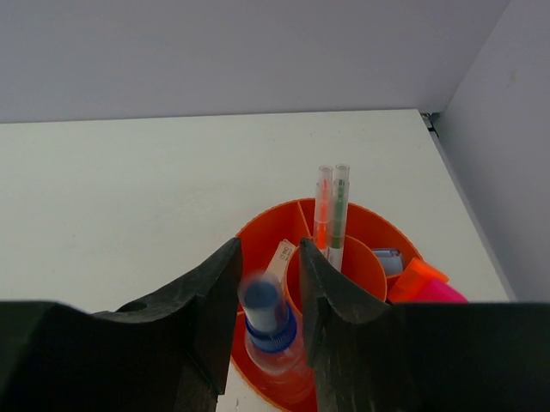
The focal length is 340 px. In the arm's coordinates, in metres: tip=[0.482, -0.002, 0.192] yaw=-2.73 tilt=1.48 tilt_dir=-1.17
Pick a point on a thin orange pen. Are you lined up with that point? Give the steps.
Thin orange pen: pixel (323, 210)
Where the gripper would land if lowered straight down: (266, 339)
Offset right in the image: about 0.031 m
Offset up in the image: about 0.041 m
Image right, in the arm's axes = (cos(yaw), sin(yaw)) = (cos(-2.73), sin(-2.73)) = (-0.916, -0.400)
Image up, in the arm's axes = (-sin(yaw), cos(yaw)) = (0.400, -0.916)
Move = offset right * image right + offset up * image up = 0.031 * (-0.916, -0.400) + 0.041 * (0.400, -0.916) = (-0.012, -0.050) m
New position = tip + move = (0.482, -0.002) + (-0.012, -0.050) = (0.470, -0.052) m
Distance to move = sqrt((-0.012)^2 + (-0.050)^2) = 0.051 m
Lined up (within 0.02 m)? 0.051 >= 0.02, so no
